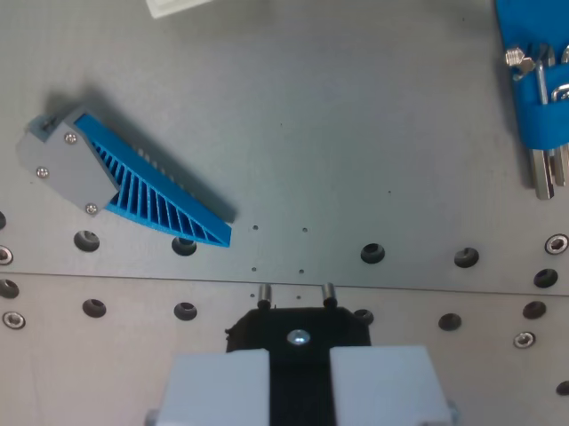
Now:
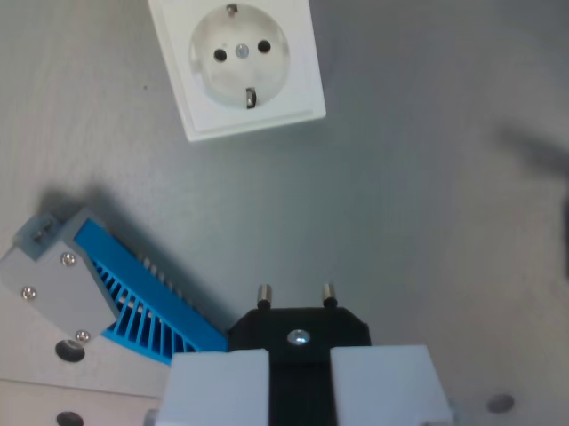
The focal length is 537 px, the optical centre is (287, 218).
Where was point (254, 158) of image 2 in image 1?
[218, 45]
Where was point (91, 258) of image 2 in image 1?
[90, 139]
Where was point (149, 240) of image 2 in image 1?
[140, 132]
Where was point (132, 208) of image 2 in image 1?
[121, 102]
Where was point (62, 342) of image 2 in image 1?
[79, 234]
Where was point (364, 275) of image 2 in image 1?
[327, 147]
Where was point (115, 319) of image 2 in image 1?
[116, 191]
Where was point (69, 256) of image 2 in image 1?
[71, 136]
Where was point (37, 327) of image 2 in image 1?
[57, 221]
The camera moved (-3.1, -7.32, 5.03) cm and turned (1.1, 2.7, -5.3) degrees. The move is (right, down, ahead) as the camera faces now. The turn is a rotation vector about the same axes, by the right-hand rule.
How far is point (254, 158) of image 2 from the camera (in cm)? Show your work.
Match in image 1: (218, 45)
Lens distortion: small
Without the rotation = (218, 45) rotated by (-1.1, -2.7, 5.3) degrees = (209, 48)
Parallax in y = 48 - 158 = -110 px
Pixels from centre = 48 - 218 = -170 px
Depth = (focal length * move down - pixels from centre * move ahead) / parallax = (537 * (-7.32) - (-170) * 5.03) / (-110) = (-3930.84 - (-855.1)) / (-110) = -3075.74 / (-110) = 28.0 cm
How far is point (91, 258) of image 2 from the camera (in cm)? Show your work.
Match in image 1: (90, 139)
Lens distortion: small
Without the rotation = (90, 139) rotated by (-1.1, -2.7, 5.3) degrees = (69, 129)
Parallax in y = 129 - 258 = -129 px
Pixels from centre = 129 - 218 = -89 px
Depth = (focal length * move down - pixels from centre * move ahead) / parallax = (537 * (-7.32) - (-89) * 5.03) / (-129) = (-3930.84 - (-447.67)) / (-129) = -3483.17 / (-129) = 27.0 cm
